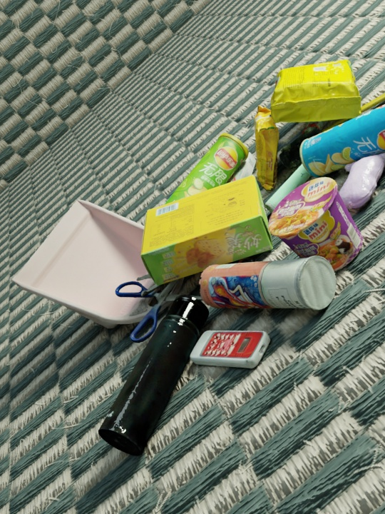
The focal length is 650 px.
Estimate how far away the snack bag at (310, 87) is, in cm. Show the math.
Edges: (270, 106), (361, 99)
Physical size parallel to the image plane ~ 16.9 cm
Size in the image = sqrt((361 - 270)**2 + (106 - 99)**2) = 91 px
Depth = focal length * physical size / size in the image = 650 * 16.9 / 91 = 120.7 cm
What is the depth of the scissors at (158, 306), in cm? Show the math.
Edges: (116, 287), (191, 287)
Physical size parallel to the image plane ~ 12.9 cm
Size in the image = 191 - 116 = 75 px
Depth = focal length * physical size / size in the image = 650 * 12.9 / 75 = 111.8 cm
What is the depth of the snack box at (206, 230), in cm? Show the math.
Edges: (141, 250), (265, 211)
Physical size parallel to the image plane ~ 22.2 cm
Size in the image = sqrt((265 - 141)**2 + (250 - 211)**2) = 130 px
Depth = focal length * physical size / size in the image = 650 * 22.2 / 130 = 111.0 cm
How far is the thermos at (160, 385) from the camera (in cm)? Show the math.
Edges: (196, 295), (116, 449)
Physical size parallel to the image plane ~ 25.5 cm
Size in the image = sqrt((196 - 116)**2 + (449 - 295)**2) = 174 px
Depth = focal length * physical size / size in the image = 650 * 25.5 / 174 = 95.3 cm
